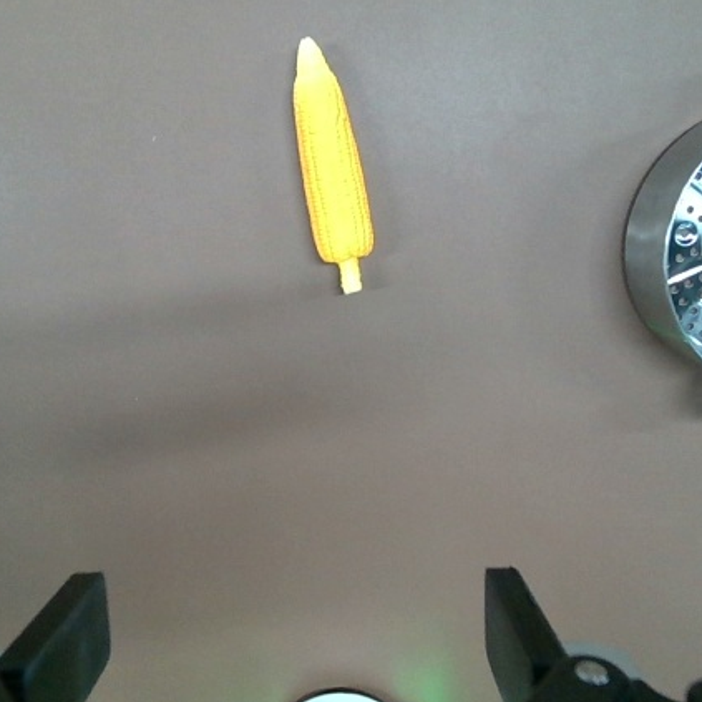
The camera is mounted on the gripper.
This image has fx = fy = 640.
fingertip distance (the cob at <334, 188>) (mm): 406
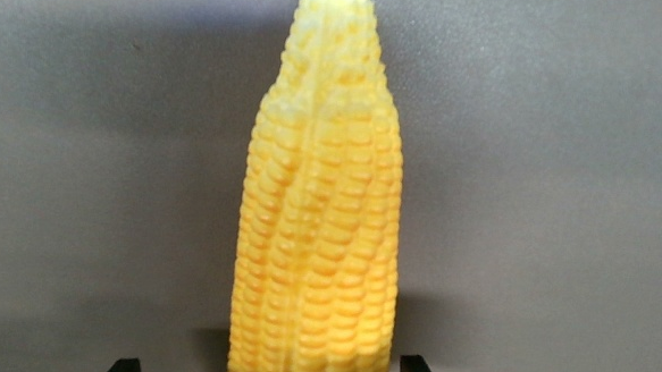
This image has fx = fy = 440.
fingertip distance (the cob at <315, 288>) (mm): 67
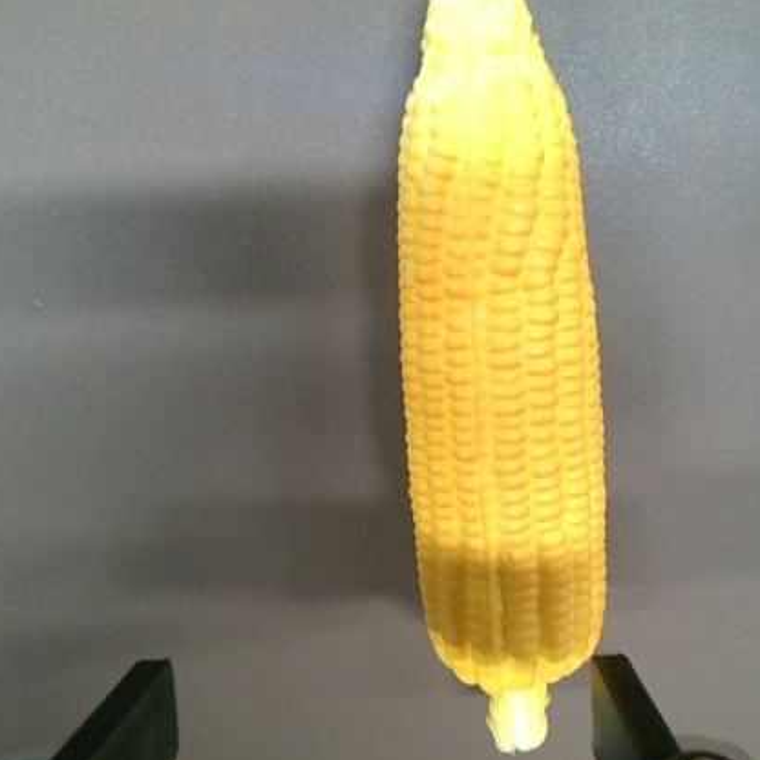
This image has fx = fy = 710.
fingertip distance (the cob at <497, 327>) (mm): 82
